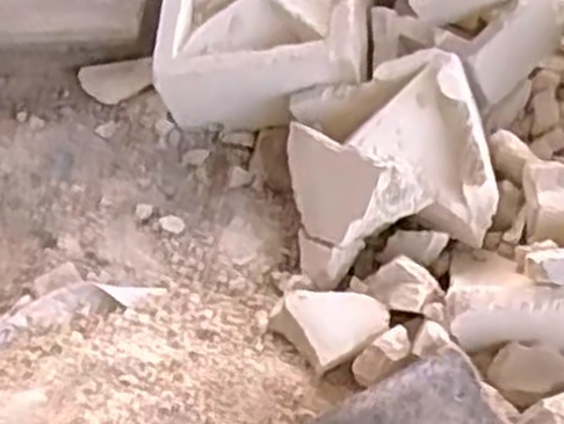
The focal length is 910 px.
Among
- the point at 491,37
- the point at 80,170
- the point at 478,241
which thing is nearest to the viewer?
the point at 478,241

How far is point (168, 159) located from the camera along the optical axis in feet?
3.011

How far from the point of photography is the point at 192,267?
826mm

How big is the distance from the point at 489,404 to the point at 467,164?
0.674 feet

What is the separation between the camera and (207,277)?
815 millimetres

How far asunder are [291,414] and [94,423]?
0.149 m

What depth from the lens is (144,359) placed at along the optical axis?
72.8cm

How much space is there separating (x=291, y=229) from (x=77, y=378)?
0.788 feet

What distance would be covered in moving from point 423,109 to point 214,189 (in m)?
0.225

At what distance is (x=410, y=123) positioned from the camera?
0.789m

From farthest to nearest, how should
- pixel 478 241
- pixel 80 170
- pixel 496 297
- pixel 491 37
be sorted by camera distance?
pixel 80 170 > pixel 491 37 > pixel 478 241 > pixel 496 297

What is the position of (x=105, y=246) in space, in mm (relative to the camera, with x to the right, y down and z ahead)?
(-165, 33, 859)

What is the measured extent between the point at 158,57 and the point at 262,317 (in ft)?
0.939

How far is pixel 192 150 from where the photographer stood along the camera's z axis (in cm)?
92.3

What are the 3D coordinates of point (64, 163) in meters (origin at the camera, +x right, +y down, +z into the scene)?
(-0.220, -0.049, 0.938)

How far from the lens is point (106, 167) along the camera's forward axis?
36.36 inches

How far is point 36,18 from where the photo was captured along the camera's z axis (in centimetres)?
99.1

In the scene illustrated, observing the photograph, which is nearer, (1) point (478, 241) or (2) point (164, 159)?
(1) point (478, 241)

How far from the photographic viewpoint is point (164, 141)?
927mm

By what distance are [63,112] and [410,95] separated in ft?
1.285

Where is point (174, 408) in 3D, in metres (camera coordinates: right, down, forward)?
(-0.081, 0.149, 0.690)

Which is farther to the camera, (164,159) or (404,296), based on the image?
(164,159)
